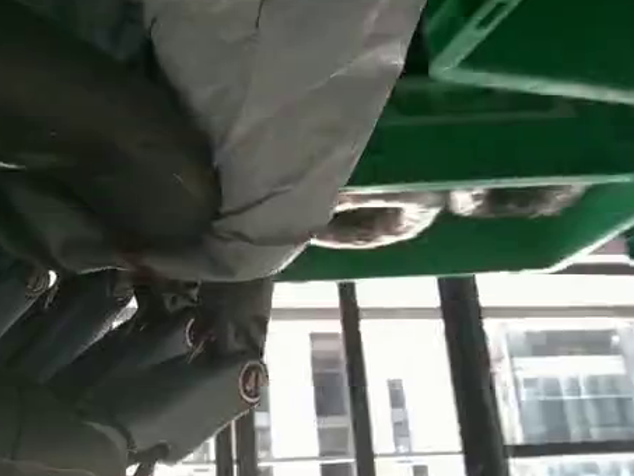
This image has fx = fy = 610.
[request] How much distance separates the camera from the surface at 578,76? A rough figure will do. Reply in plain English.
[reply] From where the picture was taken, the surface at 578,76 is about 408 millimetres away.
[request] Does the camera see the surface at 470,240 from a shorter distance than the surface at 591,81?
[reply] No
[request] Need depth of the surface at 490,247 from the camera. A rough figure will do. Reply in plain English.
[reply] The depth of the surface at 490,247 is 801 millimetres.
